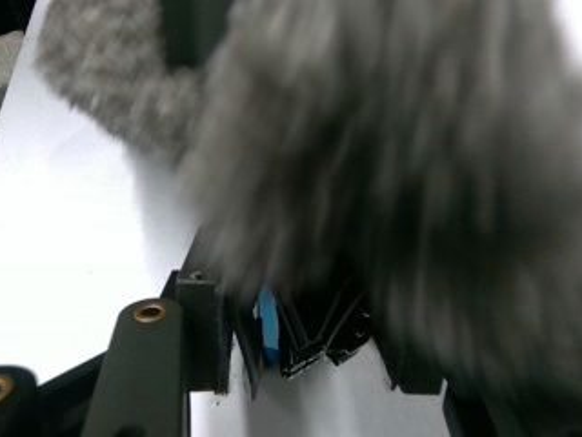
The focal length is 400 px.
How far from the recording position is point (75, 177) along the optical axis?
159 millimetres

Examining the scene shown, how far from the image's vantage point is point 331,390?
0.382ft

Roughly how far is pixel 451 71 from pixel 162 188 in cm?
13.2

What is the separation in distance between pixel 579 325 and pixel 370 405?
7.6 cm

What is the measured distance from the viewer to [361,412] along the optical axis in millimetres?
114

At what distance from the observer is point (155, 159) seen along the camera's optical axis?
166mm

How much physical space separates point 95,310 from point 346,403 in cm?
8.5

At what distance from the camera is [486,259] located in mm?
52

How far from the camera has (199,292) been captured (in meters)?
0.073

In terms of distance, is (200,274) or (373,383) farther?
(373,383)

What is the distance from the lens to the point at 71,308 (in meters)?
0.127

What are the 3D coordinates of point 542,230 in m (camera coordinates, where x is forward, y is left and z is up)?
(0.049, -0.030, -0.001)

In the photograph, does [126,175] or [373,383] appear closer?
[373,383]

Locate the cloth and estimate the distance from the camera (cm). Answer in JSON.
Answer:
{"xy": [421, 182], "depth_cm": 5.1}

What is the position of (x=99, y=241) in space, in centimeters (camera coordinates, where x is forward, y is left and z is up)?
(14.2, 7.2, -0.9)

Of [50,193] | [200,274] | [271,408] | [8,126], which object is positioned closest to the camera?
[200,274]

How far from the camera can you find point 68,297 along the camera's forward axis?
12.9 centimetres

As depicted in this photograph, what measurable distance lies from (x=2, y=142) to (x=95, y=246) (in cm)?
8.0
